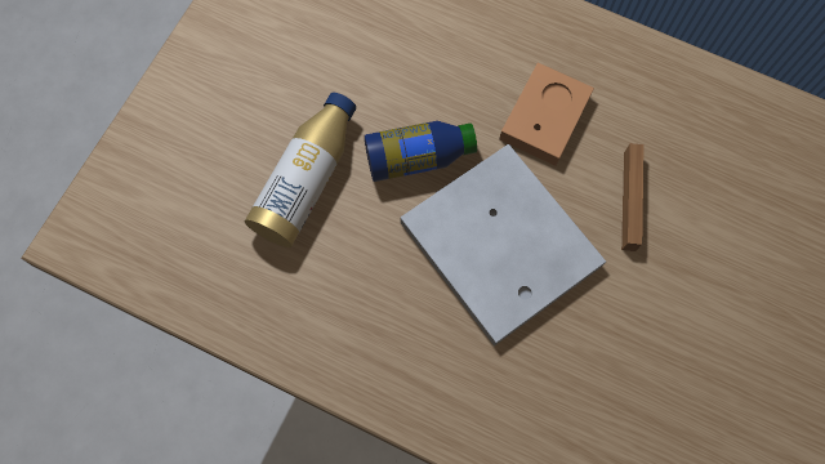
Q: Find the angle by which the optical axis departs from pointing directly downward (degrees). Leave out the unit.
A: 19
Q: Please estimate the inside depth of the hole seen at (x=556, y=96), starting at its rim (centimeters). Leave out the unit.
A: 0.5
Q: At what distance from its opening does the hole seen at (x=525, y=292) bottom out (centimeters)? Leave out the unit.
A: 0.6
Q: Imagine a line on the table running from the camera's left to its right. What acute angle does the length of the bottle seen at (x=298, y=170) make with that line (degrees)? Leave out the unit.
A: 64
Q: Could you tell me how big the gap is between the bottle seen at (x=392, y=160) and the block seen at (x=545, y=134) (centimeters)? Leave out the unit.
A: 3.0
